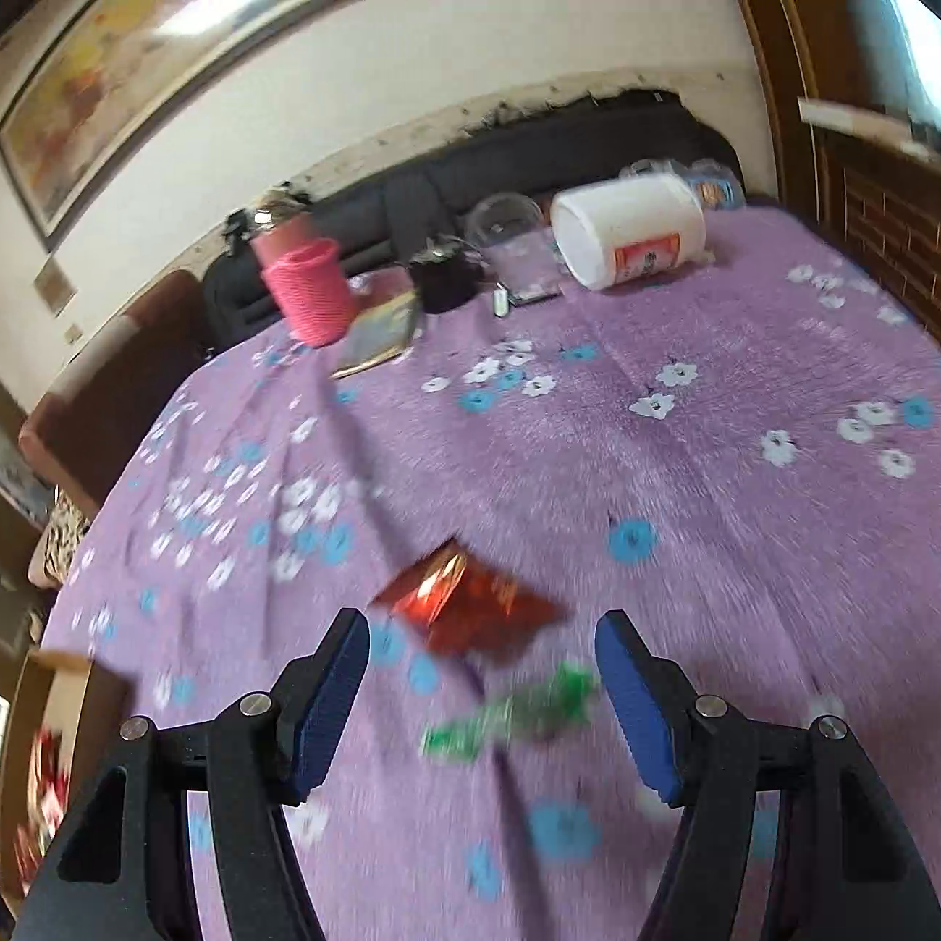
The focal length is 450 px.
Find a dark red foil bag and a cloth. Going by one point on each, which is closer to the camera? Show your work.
Dark red foil bag: at (449, 596), depth ~ 17.3 cm
Cloth: at (738, 452), depth ~ 19.5 cm
Depths: 17.3 < 19.5
Closer: dark red foil bag
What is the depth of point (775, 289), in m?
0.26
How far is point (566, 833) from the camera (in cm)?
12.5
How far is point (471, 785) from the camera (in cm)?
14.6
